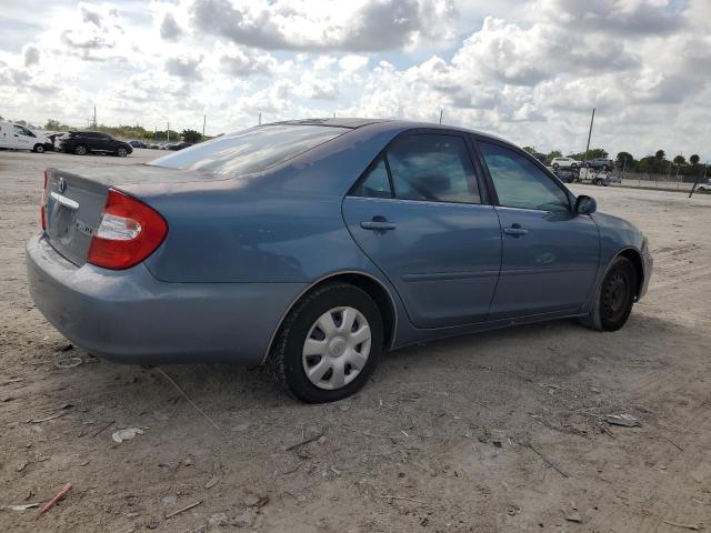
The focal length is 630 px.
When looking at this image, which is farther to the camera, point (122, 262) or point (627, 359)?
point (627, 359)

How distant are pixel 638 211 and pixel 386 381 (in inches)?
704

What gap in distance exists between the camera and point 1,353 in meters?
3.91

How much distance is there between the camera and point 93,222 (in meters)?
3.05

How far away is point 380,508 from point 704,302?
5726mm

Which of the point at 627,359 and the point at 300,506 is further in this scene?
the point at 627,359

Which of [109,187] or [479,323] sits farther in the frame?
[479,323]

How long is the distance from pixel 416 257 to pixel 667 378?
82.9 inches

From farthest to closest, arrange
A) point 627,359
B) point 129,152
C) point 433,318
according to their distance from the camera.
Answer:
point 129,152, point 627,359, point 433,318

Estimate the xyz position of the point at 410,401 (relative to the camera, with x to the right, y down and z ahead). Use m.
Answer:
(0.32, 0.78, 3.64)

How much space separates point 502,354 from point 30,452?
3121 millimetres

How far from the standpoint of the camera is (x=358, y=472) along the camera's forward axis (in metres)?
2.83

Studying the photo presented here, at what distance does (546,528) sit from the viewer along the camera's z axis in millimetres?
2516

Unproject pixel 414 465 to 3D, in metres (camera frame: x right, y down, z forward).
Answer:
(0.28, 0.92, 2.91)

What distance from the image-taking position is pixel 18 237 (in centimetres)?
774

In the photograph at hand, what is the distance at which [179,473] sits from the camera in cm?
271

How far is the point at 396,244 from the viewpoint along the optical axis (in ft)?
11.9

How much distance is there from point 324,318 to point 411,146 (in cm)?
128

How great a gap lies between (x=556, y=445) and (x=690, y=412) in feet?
3.73

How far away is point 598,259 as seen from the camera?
5113mm

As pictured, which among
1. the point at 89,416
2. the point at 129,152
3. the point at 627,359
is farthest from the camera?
the point at 129,152

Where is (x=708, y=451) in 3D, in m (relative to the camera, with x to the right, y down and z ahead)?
(1.84, 0.96, 3.27)

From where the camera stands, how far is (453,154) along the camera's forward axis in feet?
13.8
